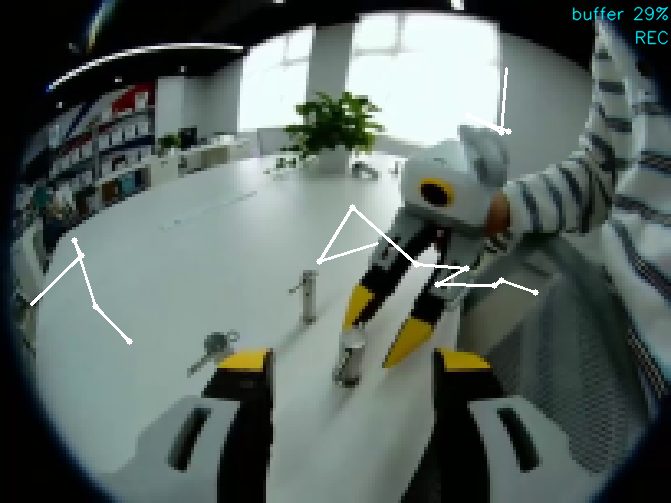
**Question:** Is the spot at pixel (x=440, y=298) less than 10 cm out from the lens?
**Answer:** No.

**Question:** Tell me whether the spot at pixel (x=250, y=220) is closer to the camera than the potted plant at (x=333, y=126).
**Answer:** Yes.

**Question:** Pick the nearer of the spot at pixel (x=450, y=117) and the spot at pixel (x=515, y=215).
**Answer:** The spot at pixel (x=515, y=215).

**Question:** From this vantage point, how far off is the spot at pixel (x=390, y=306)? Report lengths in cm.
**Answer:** ~27.1 cm.

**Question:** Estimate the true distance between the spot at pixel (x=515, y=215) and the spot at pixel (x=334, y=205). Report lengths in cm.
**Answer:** ~43.2 cm.

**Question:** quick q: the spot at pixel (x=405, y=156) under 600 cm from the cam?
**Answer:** Yes.

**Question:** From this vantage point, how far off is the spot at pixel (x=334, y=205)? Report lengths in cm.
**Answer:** ~54.9 cm.

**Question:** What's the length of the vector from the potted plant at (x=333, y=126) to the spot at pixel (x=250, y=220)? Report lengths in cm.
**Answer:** ~58.1 cm.

